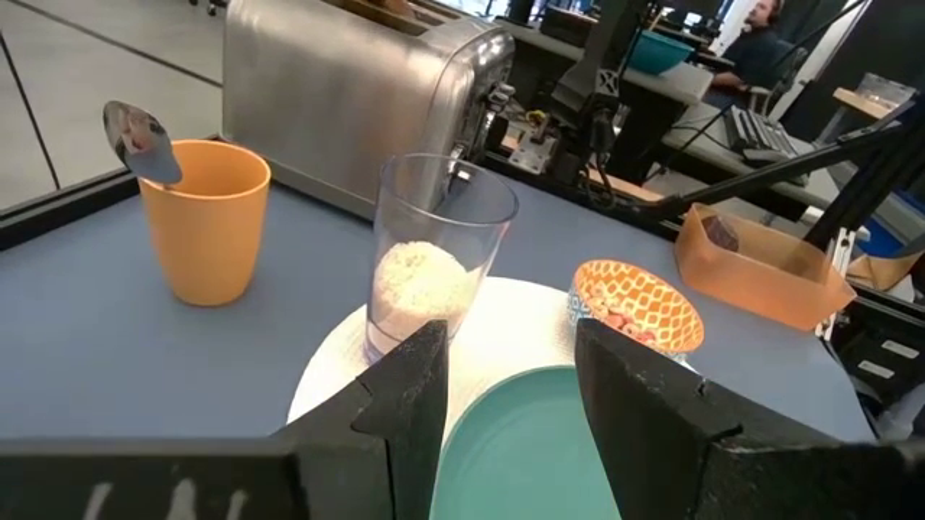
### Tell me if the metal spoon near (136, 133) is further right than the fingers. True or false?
false

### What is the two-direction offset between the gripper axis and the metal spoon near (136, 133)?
18.3 cm left, 3.7 cm up

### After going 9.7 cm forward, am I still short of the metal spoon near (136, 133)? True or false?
true

